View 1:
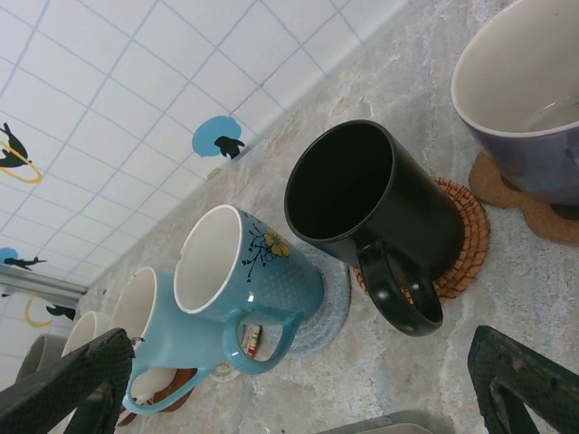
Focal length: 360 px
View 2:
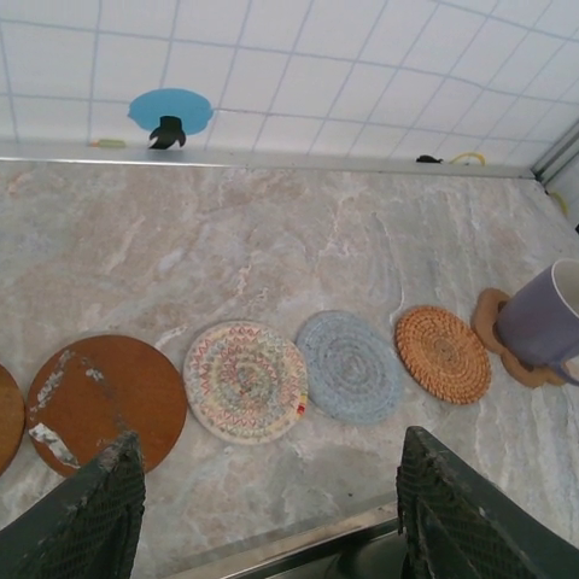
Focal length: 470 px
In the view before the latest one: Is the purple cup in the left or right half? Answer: right
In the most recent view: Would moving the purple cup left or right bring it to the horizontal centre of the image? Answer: left
